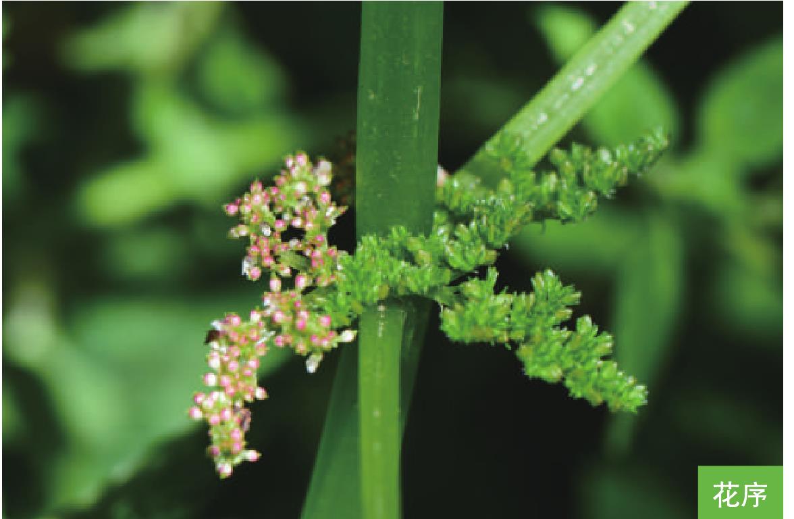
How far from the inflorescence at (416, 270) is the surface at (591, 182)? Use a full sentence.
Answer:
Taking depth into account, the surface at (591, 182) and the inflorescence at (416, 270) are 0.013 metres apart.
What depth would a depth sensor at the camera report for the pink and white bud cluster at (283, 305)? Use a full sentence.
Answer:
The photo places the pink and white bud cluster at (283, 305) at a depth of 0.082 metres.
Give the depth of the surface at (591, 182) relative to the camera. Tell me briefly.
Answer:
The surface at (591, 182) sits 0.087 metres from the camera.
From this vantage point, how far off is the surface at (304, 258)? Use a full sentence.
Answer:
The camera sees the surface at (304, 258) at a depth of 0.085 metres.
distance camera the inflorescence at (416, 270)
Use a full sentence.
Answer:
In this image, the depth of the inflorescence at (416, 270) is roughly 0.083 metres.
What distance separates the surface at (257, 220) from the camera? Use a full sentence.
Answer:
Along the camera's viewing axis, the surface at (257, 220) is 0.085 metres out.
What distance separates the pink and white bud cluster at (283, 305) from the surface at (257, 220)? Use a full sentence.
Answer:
The direct distance between the pink and white bud cluster at (283, 305) and the surface at (257, 220) works out to 0.006 metres.
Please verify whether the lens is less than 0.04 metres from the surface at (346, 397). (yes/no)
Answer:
no
